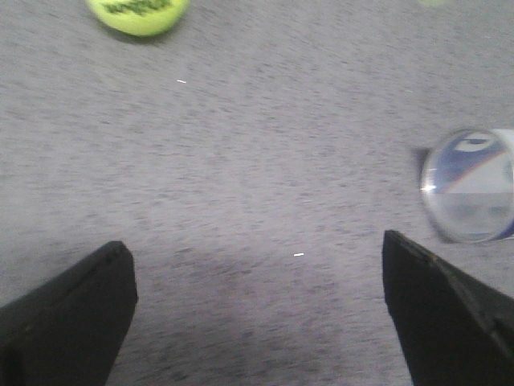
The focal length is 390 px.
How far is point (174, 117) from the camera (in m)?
0.264
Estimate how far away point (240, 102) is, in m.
0.285
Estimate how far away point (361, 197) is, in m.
0.276
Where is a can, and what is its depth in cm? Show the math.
Location: (468, 170)
Edge pixels: (467, 129), (467, 242)
Span in pixels = 242 - 129 = 113 px
True span ≈ 7.9 cm
Distance = focal length * true span / span in pixels = 390 * 7.9 / 113 = 27.3 cm
